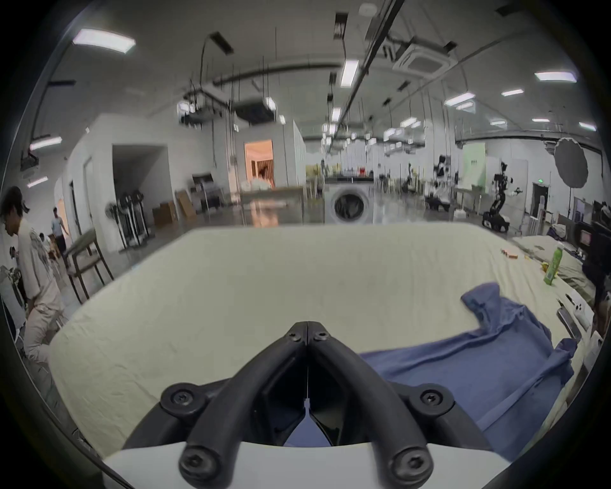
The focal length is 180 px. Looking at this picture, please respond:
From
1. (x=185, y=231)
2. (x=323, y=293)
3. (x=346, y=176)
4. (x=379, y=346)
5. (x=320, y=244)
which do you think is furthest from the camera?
(x=185, y=231)

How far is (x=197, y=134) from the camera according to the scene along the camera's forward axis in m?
4.773

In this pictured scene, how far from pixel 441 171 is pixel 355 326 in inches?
204.53

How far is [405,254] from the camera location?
59.2 centimetres

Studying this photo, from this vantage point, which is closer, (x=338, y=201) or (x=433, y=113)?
(x=338, y=201)

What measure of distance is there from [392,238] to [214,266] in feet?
2.401

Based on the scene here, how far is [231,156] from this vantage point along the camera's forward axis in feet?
19.149

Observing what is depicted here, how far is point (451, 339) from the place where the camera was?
0.243 meters

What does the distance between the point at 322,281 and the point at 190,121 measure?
22.666 feet

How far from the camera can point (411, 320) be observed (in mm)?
314

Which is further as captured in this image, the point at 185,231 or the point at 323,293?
the point at 185,231

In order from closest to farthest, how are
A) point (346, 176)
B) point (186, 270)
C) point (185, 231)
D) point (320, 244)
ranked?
point (186, 270) < point (320, 244) < point (346, 176) < point (185, 231)

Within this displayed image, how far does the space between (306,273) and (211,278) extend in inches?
11.58

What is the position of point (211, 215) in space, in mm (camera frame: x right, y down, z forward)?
(-2713, -842, 4673)

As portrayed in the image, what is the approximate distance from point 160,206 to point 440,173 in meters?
7.792

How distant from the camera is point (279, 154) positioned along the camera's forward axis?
6148mm

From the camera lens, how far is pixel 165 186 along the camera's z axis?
4.014 metres

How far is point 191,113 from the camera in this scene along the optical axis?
3.928m

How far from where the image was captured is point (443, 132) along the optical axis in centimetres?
459.1

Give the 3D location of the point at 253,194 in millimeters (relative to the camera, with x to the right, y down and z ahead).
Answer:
(-591, -576, 1928)

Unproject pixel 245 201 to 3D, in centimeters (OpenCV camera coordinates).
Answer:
(-71.6, -51.6, 201.2)

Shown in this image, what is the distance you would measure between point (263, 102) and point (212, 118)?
203.9cm

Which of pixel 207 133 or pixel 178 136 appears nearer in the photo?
pixel 178 136
